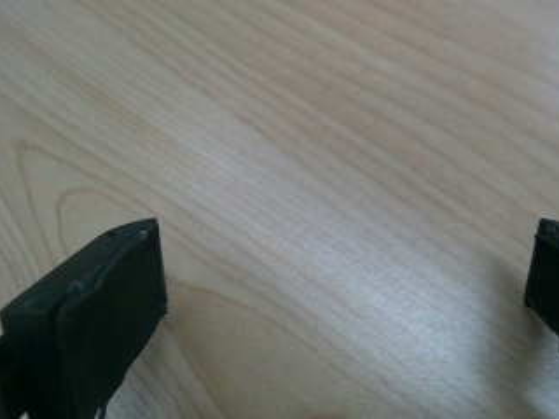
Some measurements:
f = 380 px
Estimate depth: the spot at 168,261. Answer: 11.0 centimetres
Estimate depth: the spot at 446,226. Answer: 10.5 centimetres
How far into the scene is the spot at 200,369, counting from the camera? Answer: 9.6 centimetres
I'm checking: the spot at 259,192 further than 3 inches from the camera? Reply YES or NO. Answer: YES
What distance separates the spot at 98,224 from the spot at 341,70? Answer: 9.6 centimetres
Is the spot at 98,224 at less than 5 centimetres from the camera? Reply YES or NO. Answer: NO
